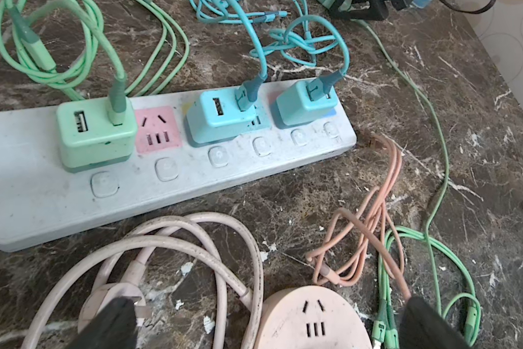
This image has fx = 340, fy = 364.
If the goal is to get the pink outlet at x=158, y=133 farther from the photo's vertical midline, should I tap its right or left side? right
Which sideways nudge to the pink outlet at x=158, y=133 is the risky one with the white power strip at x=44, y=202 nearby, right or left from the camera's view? left
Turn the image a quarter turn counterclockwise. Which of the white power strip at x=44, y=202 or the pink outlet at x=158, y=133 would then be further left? the pink outlet
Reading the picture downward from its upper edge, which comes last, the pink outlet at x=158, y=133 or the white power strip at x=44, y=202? the white power strip
